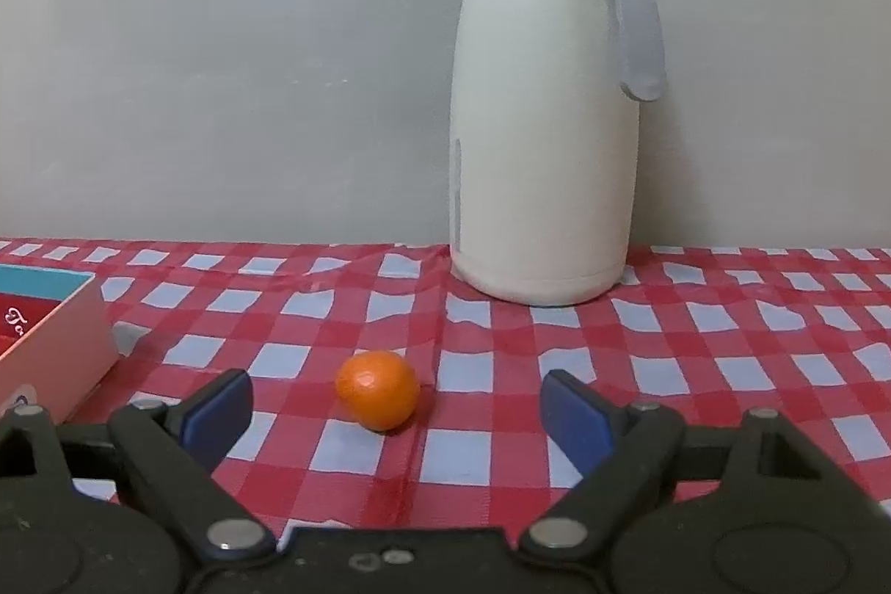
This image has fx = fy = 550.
- the tangerine camera distance: 235 mm.
- the tangerine span across: 40 mm.
